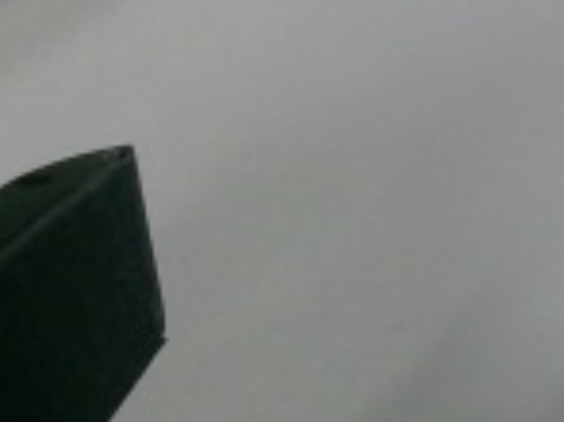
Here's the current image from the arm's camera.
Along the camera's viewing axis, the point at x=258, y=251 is 15.9 centimeters out.
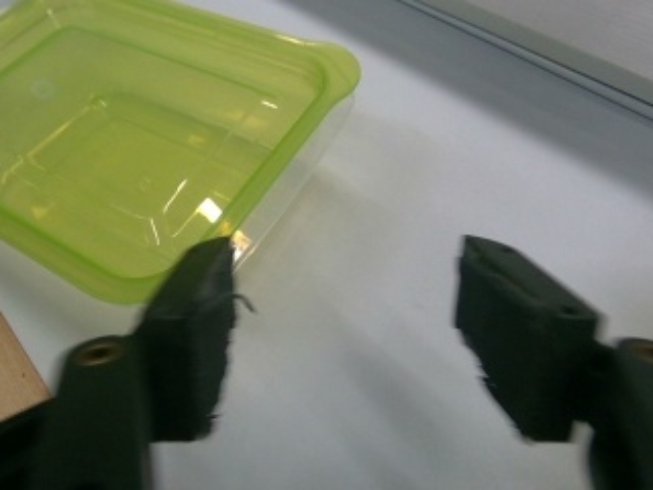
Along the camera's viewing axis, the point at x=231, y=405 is 14.5 centimeters out.
